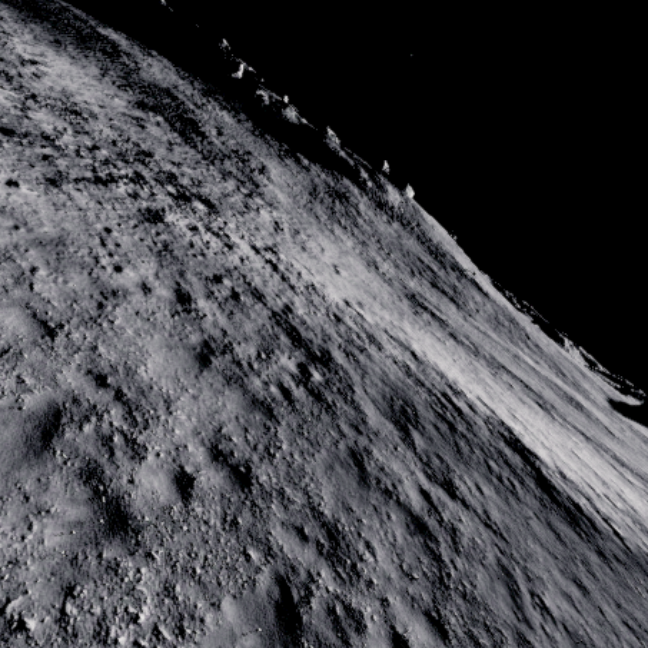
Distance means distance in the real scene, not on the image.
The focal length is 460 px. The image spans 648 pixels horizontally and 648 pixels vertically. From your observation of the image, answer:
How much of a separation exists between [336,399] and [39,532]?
759cm

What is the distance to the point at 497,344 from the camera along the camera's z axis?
152ft

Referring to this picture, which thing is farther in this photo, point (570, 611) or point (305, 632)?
point (570, 611)

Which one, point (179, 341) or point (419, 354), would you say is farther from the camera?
point (419, 354)

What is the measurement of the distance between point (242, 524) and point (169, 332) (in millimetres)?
4853

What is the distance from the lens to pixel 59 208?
12633 mm

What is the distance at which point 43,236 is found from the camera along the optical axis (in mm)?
10754

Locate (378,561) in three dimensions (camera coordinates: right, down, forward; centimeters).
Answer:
(96, 418, 763)

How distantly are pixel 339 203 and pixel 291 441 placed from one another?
5179cm

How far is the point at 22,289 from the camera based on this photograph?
8753mm

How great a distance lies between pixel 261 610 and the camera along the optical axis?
5.81 m

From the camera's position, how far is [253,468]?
26.2ft

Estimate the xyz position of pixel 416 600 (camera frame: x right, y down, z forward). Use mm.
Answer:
(1599, 4745, 7340)

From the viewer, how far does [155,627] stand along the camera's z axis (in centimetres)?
501

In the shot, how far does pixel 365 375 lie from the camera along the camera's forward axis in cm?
1463

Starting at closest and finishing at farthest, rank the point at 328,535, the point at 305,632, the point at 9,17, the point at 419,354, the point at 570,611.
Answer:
1. the point at 305,632
2. the point at 328,535
3. the point at 570,611
4. the point at 419,354
5. the point at 9,17

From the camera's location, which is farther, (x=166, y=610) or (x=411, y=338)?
(x=411, y=338)

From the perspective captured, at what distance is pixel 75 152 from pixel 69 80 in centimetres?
1891

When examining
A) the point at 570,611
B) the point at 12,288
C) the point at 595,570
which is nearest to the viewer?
the point at 12,288

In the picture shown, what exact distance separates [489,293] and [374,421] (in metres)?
69.6

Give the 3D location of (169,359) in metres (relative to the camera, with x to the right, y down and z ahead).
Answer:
(-3.02, 0.76, 9.35)

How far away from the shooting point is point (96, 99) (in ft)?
109

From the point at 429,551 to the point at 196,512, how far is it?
4.75m
